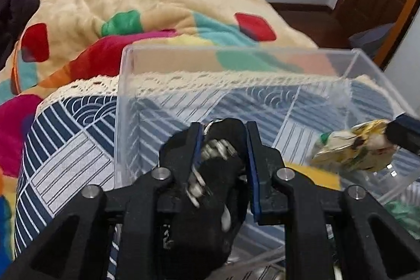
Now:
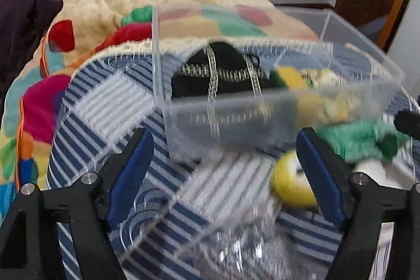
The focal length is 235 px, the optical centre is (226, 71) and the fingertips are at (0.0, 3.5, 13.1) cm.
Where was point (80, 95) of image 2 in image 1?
[39, 158]
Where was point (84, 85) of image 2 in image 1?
[42, 140]
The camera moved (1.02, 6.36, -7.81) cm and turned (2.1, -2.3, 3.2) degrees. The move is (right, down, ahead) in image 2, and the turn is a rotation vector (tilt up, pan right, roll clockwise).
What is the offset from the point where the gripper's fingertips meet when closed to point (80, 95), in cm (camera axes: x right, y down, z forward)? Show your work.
In image 1: (39, 158)
Lens distortion: too large to triangulate
Depth ≈ 22.6 cm
Right of the camera ≈ -16.4 cm
Down from the camera ≈ 2.7 cm
Offset = (right, down, depth) − fingertips = (-16.4, 2.7, 22.6) − (0.0, 3.5, 13.1) = (-16.4, -0.8, 9.5) cm
Between the fingers? no
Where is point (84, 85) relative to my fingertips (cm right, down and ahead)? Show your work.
In image 1: (42, 140)
Lens distortion: too large to triangulate
Depth ≈ 23.9 cm
Right of the camera ≈ -16.7 cm
Down from the camera ≈ 1.7 cm
Offset = (right, down, depth) − fingertips = (-16.7, 1.7, 23.9) − (0.0, 3.5, 13.1) = (-16.7, -1.8, 10.8) cm
Between the fingers? no
